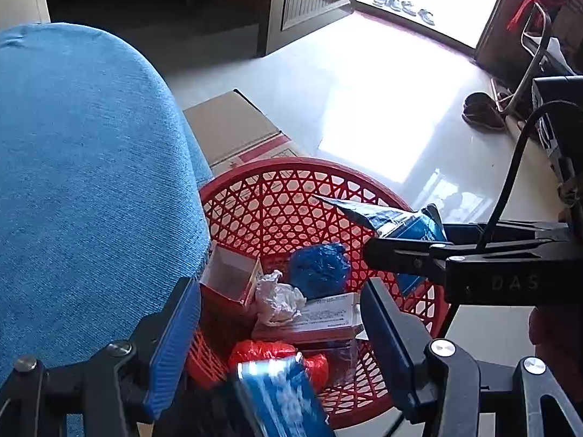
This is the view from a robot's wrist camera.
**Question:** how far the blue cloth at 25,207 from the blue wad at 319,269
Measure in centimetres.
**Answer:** Roughly 27.5 centimetres.

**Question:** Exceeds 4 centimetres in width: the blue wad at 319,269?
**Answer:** yep

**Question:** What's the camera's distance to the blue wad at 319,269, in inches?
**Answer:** Close to 12.9 inches.

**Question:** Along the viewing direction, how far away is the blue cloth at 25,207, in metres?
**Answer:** I'd estimate 0.200 metres.

